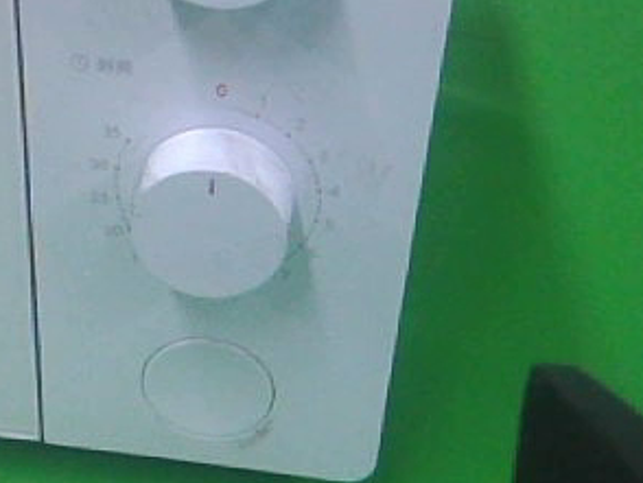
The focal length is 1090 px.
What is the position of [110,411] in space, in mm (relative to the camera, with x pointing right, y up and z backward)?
(-58, -47, -300)

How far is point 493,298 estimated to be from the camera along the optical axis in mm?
406

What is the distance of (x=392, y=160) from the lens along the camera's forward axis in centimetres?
24.9

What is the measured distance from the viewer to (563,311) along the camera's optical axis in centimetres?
40.3

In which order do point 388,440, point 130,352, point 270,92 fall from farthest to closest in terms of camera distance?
point 388,440 > point 130,352 > point 270,92

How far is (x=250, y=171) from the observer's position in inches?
9.31

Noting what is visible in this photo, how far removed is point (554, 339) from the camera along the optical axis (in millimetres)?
390

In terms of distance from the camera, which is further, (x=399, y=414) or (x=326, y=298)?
(x=399, y=414)

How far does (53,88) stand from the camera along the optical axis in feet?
0.787

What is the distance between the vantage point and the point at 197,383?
292 millimetres

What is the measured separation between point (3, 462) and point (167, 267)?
11.5 cm

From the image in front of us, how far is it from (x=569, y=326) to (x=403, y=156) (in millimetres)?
169

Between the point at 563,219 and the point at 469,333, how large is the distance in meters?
0.086

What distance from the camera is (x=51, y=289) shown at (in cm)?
27.5

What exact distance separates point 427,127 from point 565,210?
0.223 metres

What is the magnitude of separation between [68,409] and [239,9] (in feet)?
0.431

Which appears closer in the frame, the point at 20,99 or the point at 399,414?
the point at 20,99

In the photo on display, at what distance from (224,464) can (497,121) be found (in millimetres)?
254

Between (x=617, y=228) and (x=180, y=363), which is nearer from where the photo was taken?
(x=180, y=363)

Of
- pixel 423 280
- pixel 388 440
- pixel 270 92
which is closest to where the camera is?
pixel 270 92

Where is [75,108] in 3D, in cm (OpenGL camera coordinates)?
(-5.6, 3.0, -24.3)

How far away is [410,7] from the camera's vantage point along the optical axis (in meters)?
0.226

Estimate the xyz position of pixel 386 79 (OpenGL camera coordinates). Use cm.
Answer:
(1.4, 3.5, -23.6)
